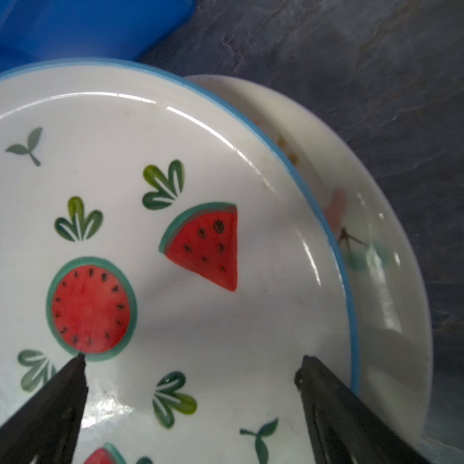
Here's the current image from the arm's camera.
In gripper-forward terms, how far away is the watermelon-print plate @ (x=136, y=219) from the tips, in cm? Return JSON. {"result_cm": 3}
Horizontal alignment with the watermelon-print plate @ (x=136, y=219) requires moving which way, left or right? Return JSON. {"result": "left"}
